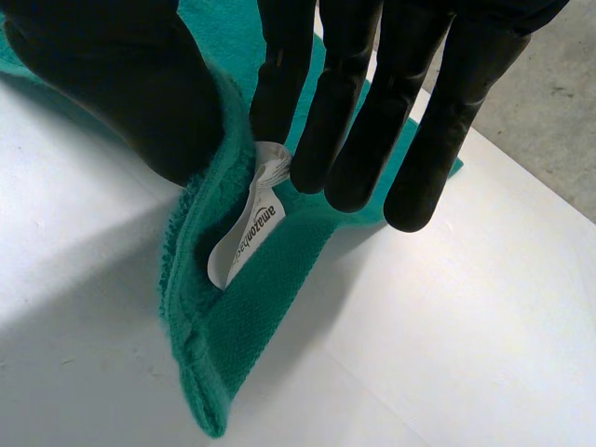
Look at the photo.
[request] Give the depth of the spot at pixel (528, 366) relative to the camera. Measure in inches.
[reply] Its depth is about 9 in.
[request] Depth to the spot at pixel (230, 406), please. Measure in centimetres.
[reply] Around 13 cm.
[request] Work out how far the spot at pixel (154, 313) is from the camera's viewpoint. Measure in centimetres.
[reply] It's 14 cm away.
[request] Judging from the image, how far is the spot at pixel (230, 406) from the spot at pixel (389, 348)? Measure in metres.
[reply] Approximately 0.08 m.
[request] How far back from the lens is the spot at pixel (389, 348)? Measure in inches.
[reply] 7 in or so.
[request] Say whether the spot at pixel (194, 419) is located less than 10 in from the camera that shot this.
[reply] yes
